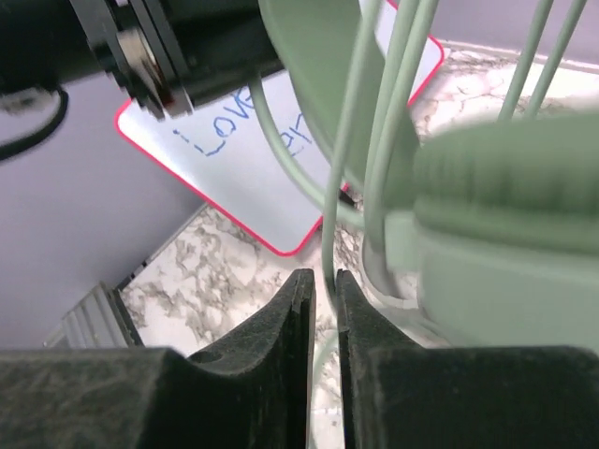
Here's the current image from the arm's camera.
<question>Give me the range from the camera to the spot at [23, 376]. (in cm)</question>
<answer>3.5 cm</answer>
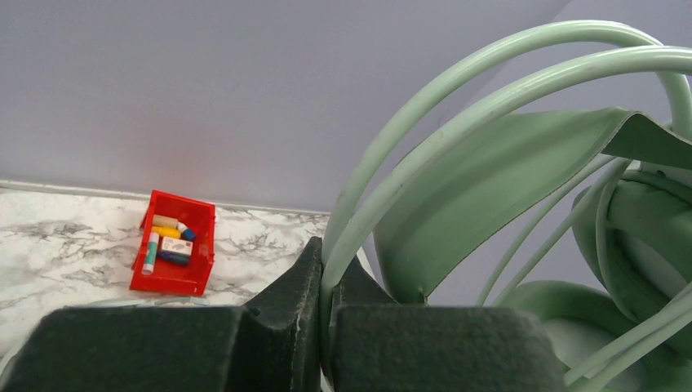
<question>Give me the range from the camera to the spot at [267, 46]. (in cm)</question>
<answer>56.7 cm</answer>
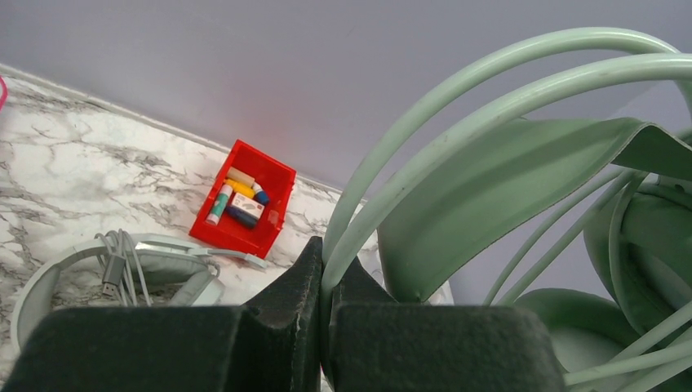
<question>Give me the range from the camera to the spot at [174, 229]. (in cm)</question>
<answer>54.5 cm</answer>
